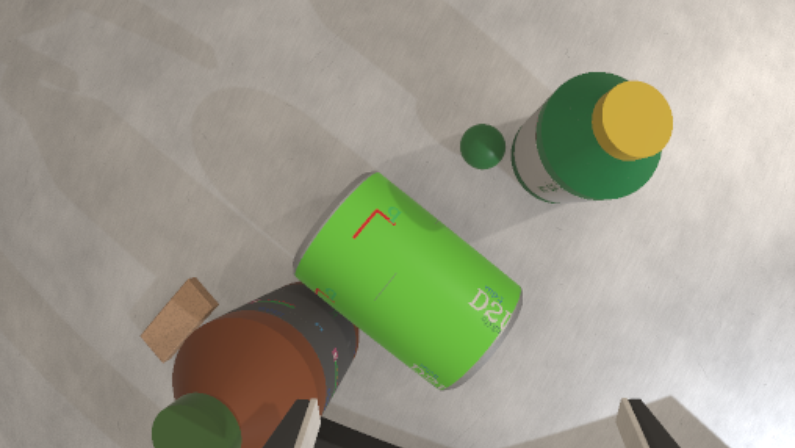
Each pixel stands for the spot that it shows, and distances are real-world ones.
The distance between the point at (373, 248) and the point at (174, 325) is 16.6 cm.
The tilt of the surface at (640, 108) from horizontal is 0 deg.
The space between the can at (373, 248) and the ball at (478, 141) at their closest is 4.0 cm.
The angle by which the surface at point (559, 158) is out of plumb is 31 deg.
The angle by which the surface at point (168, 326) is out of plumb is 90 deg.
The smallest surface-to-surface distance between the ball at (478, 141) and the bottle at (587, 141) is 0.5 cm.
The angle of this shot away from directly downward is 4 deg.
